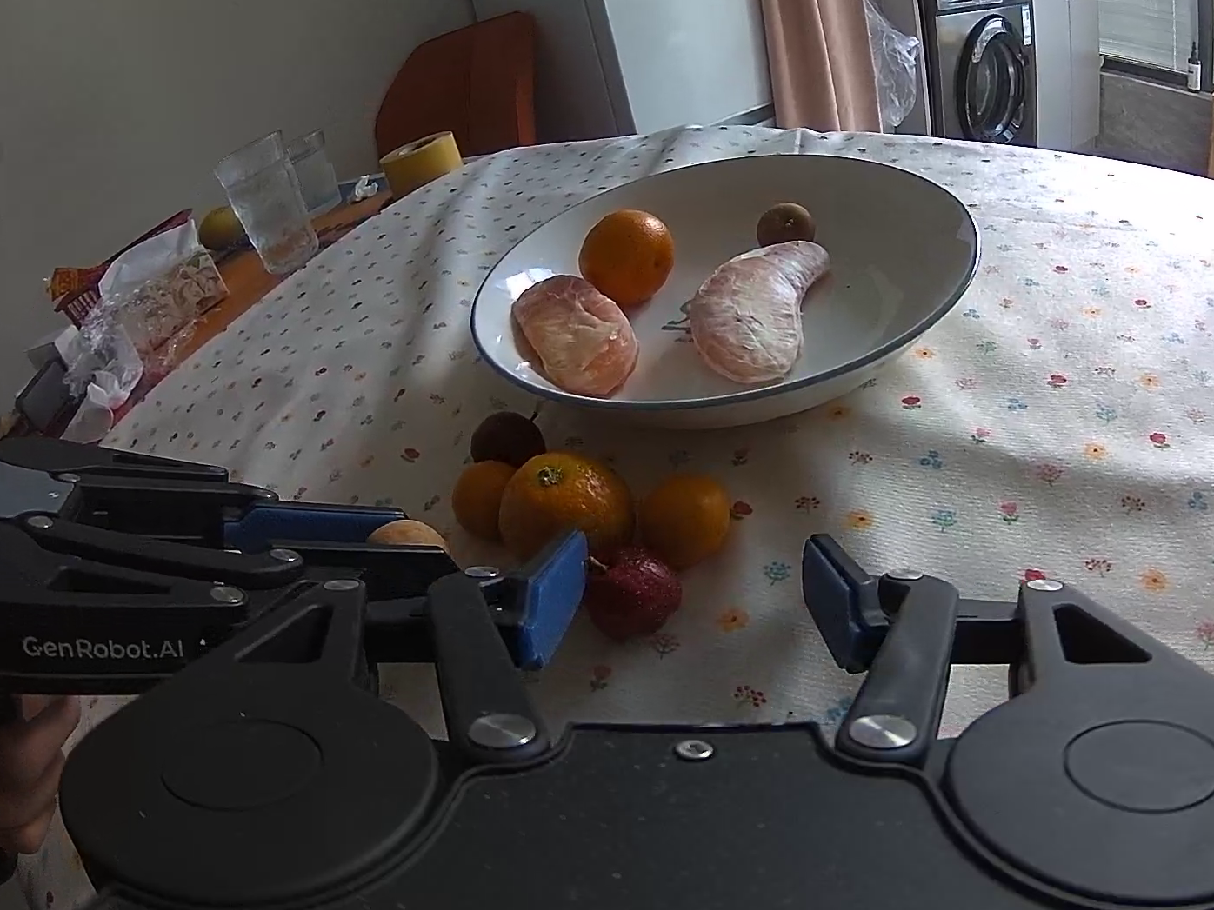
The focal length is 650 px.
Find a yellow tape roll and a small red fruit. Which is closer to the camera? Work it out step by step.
Yellow tape roll: pixel (430, 157), depth: about 56.5 cm
Small red fruit: pixel (632, 594), depth: about 15.8 cm
Depths: 15.8 < 56.5
Closer to the camera: small red fruit
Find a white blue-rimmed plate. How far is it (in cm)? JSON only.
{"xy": [898, 240], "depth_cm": 27.2}
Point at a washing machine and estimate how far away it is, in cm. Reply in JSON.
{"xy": [976, 4], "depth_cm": 141.1}
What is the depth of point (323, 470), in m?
0.253
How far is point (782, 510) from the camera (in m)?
0.192
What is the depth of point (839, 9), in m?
1.107
